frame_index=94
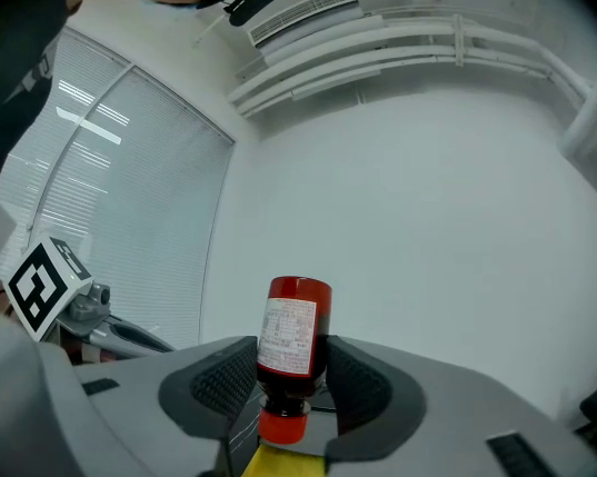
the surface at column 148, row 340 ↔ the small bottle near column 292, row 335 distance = 0.18 m
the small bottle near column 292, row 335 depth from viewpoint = 0.09 m
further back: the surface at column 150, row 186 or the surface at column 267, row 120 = The surface at column 267, row 120
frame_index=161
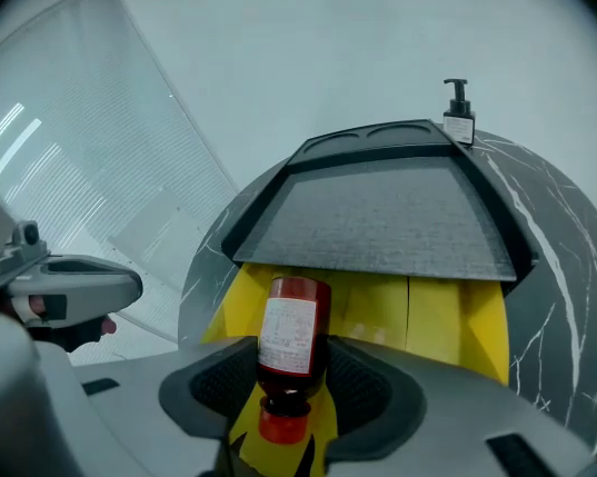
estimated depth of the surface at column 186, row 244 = 0.83 m
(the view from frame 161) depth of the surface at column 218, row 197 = 1.04 m
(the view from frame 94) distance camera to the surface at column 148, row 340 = 0.13 m
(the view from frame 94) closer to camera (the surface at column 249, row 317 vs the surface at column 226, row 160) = The surface at column 249, row 317
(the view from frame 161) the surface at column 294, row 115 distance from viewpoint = 0.68 m
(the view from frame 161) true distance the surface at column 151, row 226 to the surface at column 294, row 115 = 0.85 m
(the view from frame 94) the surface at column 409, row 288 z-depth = 0.73 m
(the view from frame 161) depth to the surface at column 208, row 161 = 0.94 m
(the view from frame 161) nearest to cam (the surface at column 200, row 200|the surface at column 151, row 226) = The surface at column 151, row 226
